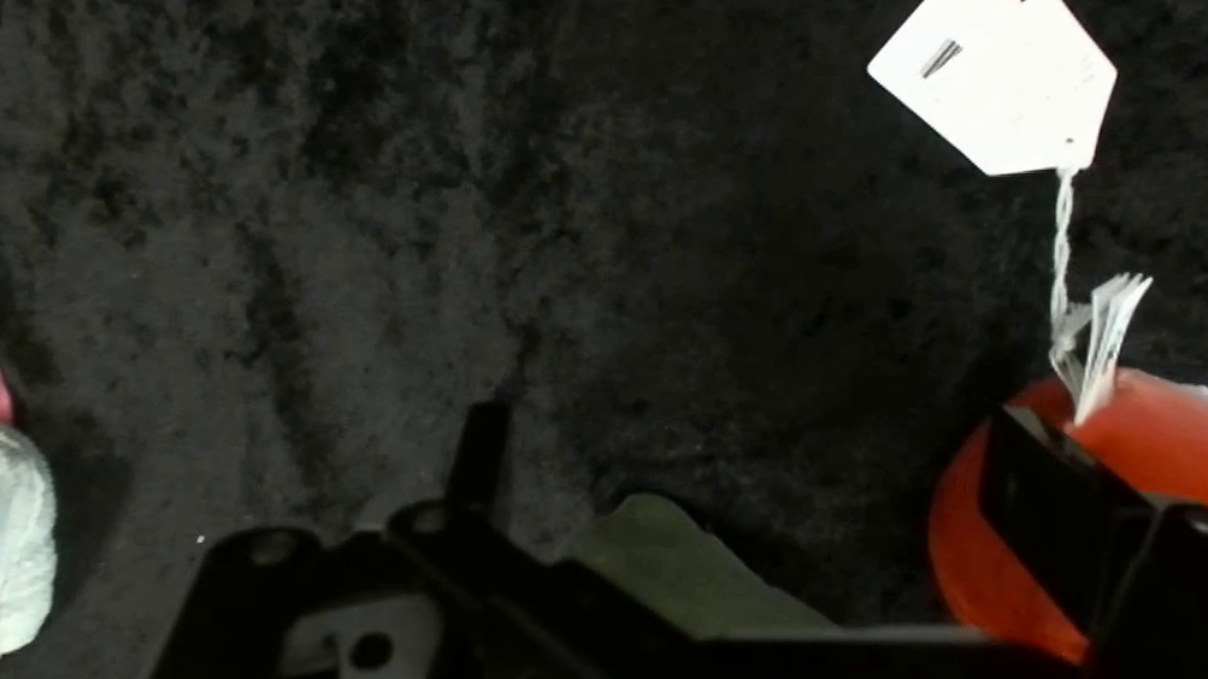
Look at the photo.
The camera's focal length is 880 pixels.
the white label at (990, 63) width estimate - 5.3 cm
